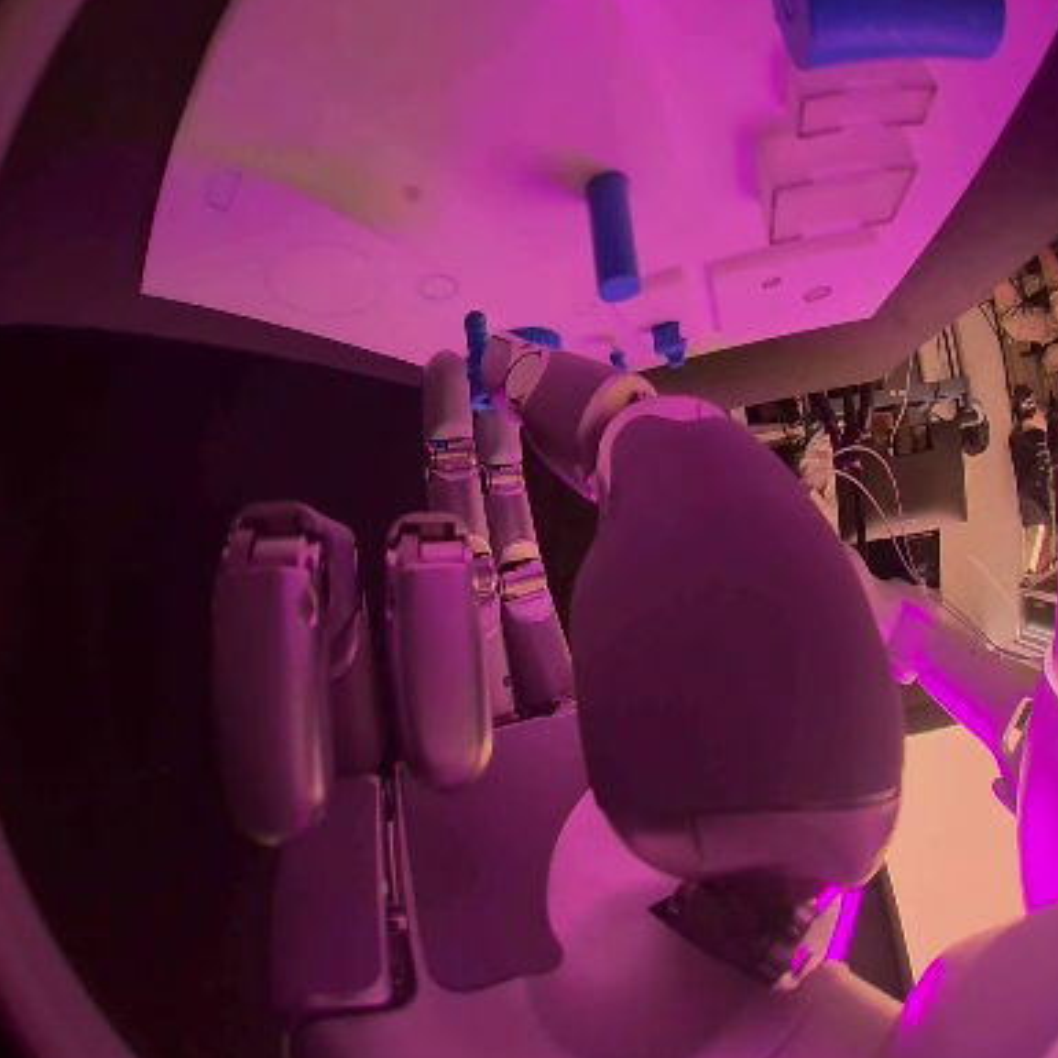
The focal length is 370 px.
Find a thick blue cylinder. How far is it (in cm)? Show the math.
Pixel: (608, 193)
Edges: (605, 175), (620, 300)
Size in the image = √((620 − 605)² + (300 − 175)²) = 126 px
Real size ≈ 4.3 cm
Depth = focal length × real size ÷ size in the image = 370 × 4.3 ÷ 126 = 12.6 cm
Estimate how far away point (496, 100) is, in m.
0.089
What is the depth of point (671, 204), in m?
0.152
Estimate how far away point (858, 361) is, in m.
0.463
